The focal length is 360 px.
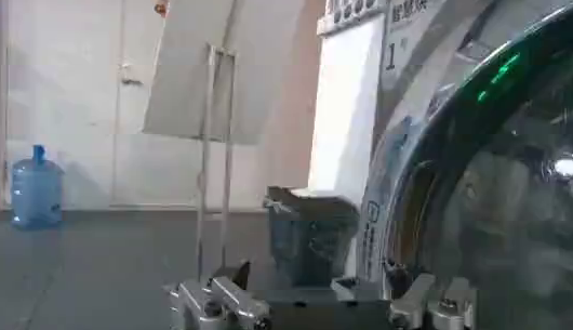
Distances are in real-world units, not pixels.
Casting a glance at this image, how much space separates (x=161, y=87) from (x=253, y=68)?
309 mm

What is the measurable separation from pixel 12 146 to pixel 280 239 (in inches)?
58.41

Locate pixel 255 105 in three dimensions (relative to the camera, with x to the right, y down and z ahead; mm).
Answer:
(-106, -206, 1274)

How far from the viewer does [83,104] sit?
6.319 feet

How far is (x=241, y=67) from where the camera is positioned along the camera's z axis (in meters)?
1.209

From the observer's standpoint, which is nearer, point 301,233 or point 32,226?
point 301,233

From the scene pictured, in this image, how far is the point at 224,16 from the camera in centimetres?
113.3

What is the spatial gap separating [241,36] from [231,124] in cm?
28.5

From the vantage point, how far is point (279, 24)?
1.231 metres

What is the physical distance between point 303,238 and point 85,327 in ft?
2.198

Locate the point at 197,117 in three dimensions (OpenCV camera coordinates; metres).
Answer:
(-0.284, -0.151, 1.172)

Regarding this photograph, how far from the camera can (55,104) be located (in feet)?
6.179

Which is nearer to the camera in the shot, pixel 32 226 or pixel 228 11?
pixel 228 11

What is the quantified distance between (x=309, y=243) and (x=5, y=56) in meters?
1.731

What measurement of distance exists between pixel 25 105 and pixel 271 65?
1.373 m

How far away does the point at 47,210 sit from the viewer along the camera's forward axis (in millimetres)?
1699

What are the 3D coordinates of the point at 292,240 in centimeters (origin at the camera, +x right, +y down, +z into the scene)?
(2.1, 26.2, 123.1)

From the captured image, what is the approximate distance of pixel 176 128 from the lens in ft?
3.788

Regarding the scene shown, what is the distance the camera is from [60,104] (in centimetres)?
188.9

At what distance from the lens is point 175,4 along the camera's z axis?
1045 millimetres
